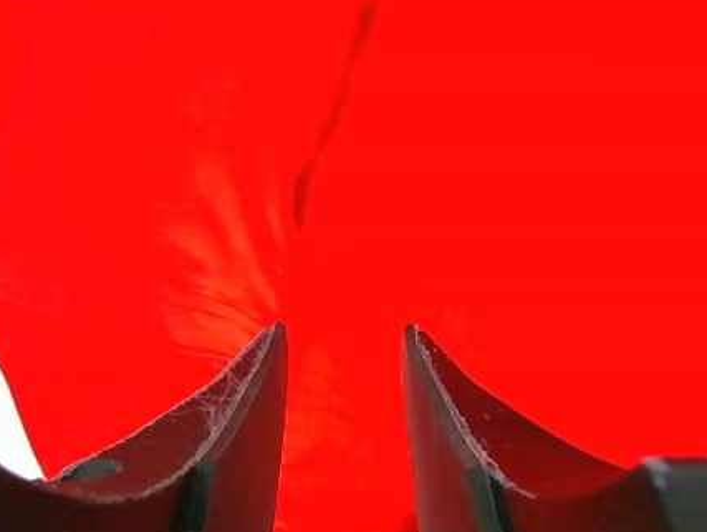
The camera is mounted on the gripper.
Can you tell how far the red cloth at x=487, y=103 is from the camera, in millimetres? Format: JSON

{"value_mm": 173}

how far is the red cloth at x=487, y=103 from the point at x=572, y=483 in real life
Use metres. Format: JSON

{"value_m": 0.126}

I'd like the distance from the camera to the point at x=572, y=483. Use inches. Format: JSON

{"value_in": 2.7}

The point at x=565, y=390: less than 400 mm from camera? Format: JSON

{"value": true}

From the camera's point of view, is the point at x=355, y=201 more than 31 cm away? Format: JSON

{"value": false}

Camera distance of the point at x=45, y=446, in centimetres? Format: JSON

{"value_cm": 31.7}

